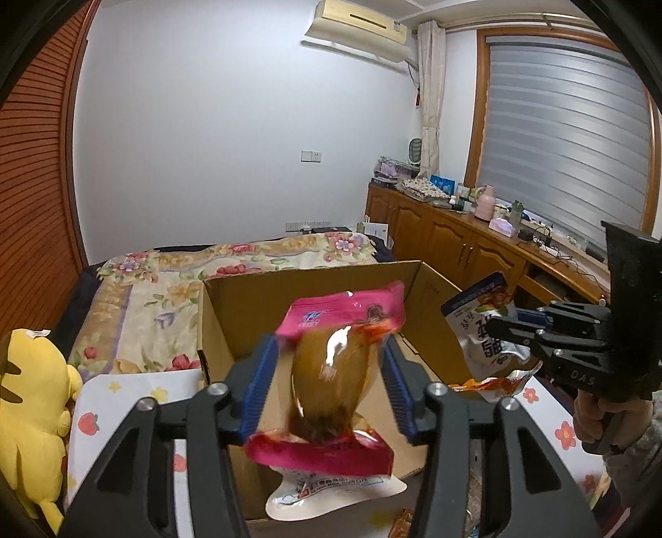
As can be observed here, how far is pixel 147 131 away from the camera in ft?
4.055

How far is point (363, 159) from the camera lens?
208.0cm

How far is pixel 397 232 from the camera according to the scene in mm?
1981

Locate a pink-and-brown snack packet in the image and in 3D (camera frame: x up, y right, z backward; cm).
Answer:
(334, 363), at (-3.7, 0.2, -10.1)

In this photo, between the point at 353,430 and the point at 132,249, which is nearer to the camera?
the point at 353,430

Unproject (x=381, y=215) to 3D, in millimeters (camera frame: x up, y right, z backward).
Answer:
(510, 453, -2148)

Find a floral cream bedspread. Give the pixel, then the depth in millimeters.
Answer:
[165,282], 883 millimeters

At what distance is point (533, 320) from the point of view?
15.6 cm

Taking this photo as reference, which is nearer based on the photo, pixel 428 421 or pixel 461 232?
pixel 428 421

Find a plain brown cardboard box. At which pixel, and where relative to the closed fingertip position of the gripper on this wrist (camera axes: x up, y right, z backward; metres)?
[264, 298], offset (0.006, -0.075, -0.160)

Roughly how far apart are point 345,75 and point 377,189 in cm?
105.9

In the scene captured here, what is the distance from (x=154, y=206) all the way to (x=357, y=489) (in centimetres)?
204.7

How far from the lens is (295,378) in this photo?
9.9cm

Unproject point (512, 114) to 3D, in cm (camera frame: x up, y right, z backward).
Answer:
(117.0, 133.6, -120.6)

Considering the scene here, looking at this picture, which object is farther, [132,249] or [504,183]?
[132,249]

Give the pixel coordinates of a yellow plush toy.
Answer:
(33,410)

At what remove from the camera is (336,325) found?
122mm

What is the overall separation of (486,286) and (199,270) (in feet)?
3.549

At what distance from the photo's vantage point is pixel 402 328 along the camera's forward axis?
39.5 centimetres

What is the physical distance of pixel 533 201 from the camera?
1272 mm

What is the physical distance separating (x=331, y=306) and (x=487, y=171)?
6.699ft
